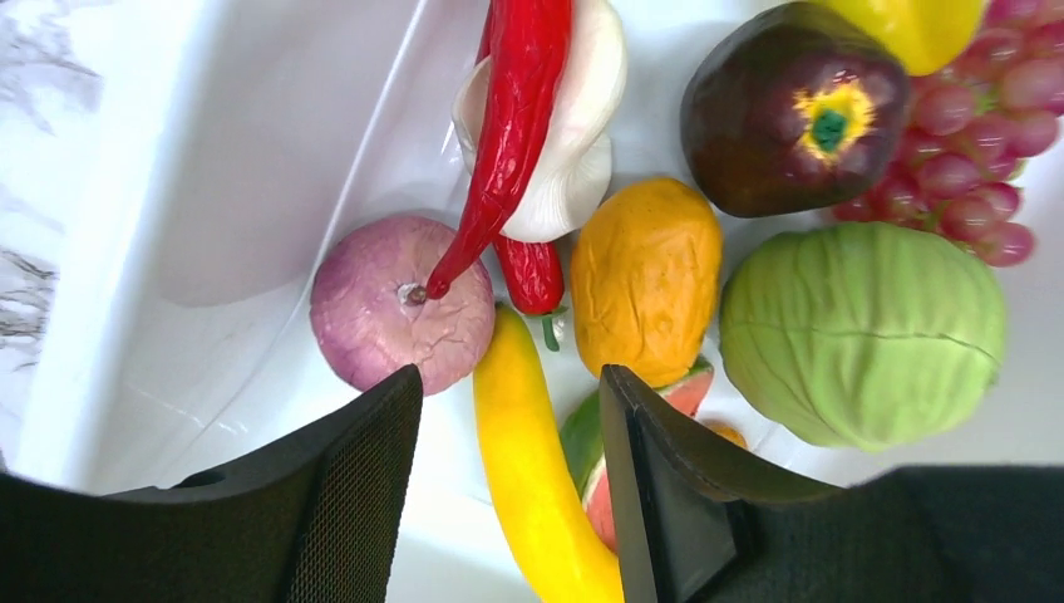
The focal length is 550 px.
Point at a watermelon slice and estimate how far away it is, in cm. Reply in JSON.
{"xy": [581, 430], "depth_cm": 26.7}
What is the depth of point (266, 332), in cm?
24.3
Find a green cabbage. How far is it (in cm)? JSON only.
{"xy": [862, 308], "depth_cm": 17.5}
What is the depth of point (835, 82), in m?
0.16
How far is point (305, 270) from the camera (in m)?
0.23
